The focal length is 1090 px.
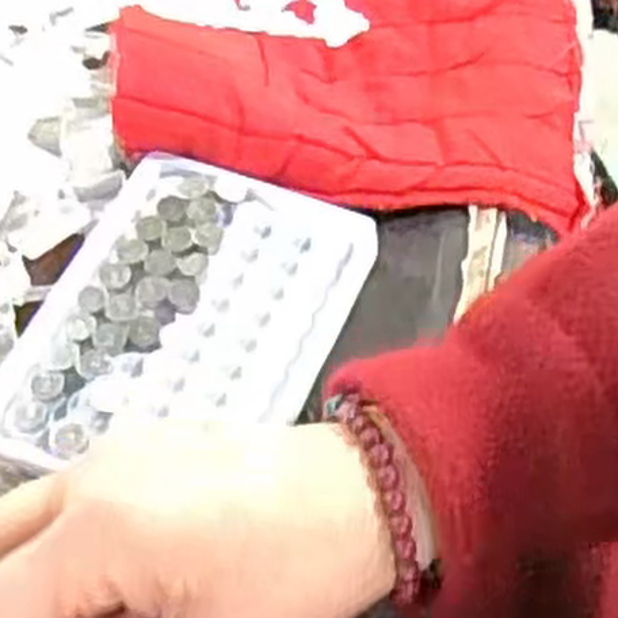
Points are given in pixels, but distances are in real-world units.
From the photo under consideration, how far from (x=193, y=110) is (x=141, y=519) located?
0.197 meters

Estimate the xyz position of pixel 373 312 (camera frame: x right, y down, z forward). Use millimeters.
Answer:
(25, 1, 411)

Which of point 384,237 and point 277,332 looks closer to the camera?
point 277,332

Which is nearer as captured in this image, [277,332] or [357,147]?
[277,332]

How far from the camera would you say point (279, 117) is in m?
0.419

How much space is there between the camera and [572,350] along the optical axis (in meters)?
0.280

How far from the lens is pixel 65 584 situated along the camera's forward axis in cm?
25.6

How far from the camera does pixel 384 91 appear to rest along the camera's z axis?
45.6 centimetres

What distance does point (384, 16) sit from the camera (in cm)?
47.9

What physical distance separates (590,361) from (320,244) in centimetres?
14.6

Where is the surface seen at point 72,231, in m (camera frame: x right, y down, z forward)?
(-0.088, -0.029, 0.421)

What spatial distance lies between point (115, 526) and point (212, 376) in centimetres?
12.5

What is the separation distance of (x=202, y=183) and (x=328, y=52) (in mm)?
98

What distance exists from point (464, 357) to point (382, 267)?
12.7 cm

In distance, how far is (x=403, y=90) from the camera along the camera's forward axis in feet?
1.499

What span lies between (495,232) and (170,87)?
135 millimetres

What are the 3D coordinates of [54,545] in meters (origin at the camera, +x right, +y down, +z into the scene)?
(-0.058, 0.054, 0.256)

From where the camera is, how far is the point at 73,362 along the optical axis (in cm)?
37.4

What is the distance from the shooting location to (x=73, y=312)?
38.5 cm

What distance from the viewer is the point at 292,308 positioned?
391mm
